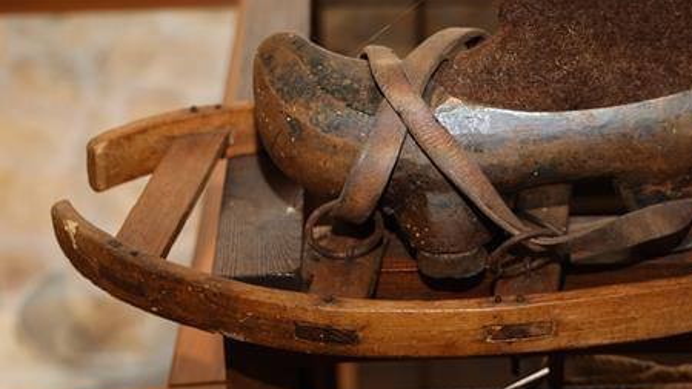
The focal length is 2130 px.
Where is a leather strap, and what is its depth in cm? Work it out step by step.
Location: (391, 131)
Edges: (342, 220), (451, 28)
Span in the image = √((451 - 342)² + (220 - 28)²) = 221 px
Real span ≈ 13.1 cm
Distance = focal length × real span / span in the image = 2130 × 13.1 / 221 = 126.3 cm
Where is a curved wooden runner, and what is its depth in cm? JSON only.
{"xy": [483, 312], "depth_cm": 124.3}
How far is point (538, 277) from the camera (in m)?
1.28
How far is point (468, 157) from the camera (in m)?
1.26
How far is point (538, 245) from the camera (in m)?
1.27
